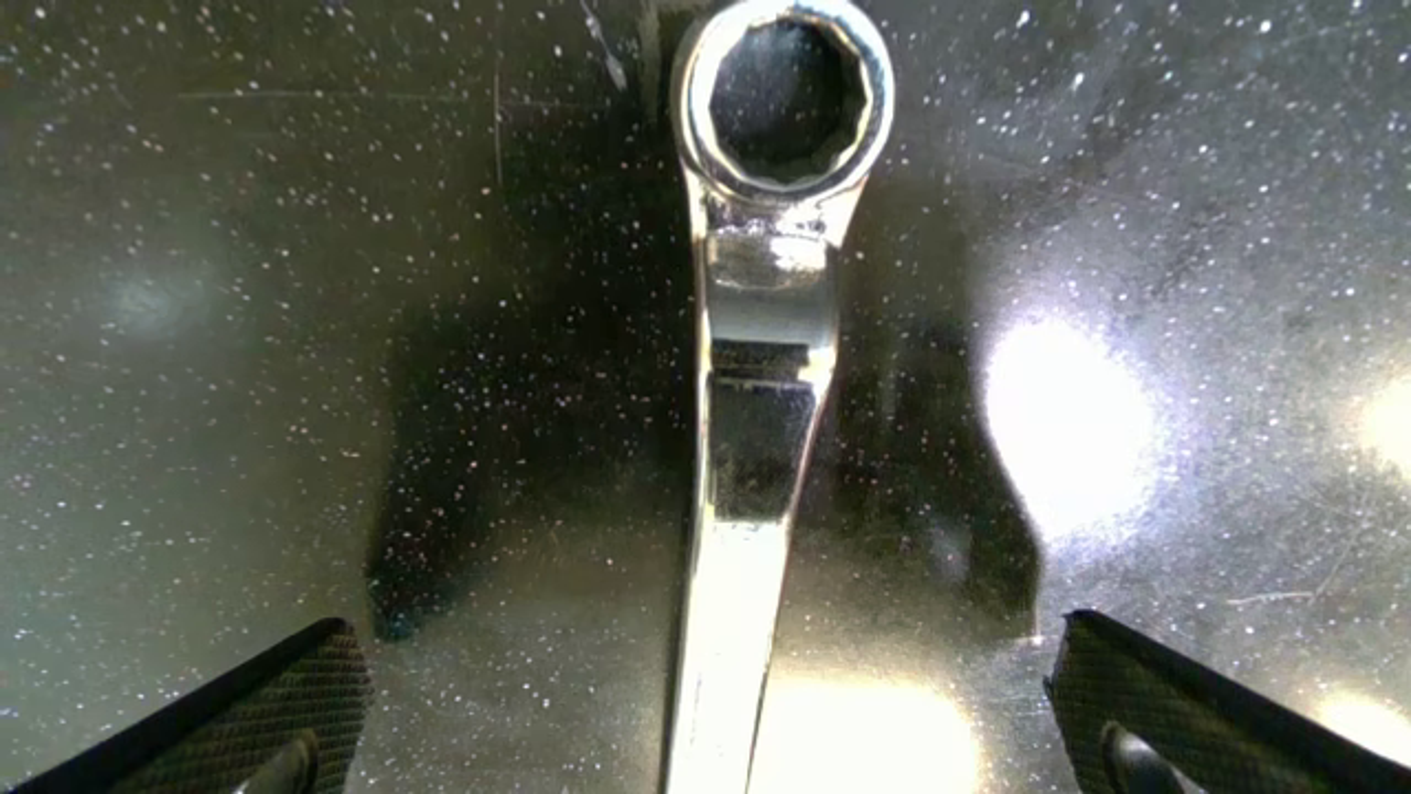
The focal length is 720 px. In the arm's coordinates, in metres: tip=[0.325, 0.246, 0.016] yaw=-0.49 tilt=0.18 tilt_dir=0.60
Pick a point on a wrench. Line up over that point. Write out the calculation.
Wrench: pixel (750, 420)
Where the gripper would land: (691, 649)
Error right in the picture ≈ 0.007 m
Error up in the picture ≈ 0.036 m
Picture right, in the arm's axes = (cos(yaw), sin(yaw)) = (cos(-0.49), sin(-0.49)) = (0.882, -0.471)
Picture up, in the arm's axes = (-sin(yaw), cos(yaw)) = (0.471, 0.882)
Move = error right * picture right + error up * picture up = 0.007 * (0.882, -0.471) + 0.036 * (0.471, 0.882) = (0.023, 0.028) m
Target = tip + move = (0.325, 0.246) + (0.023, 0.028) = (0.348, 0.274) m
Distance to move = sqrt(0.023^2 + 0.028^2) = 0.036 m
Lined up before the move (within 0.02 m)? 0.036 >= 0.02, so no
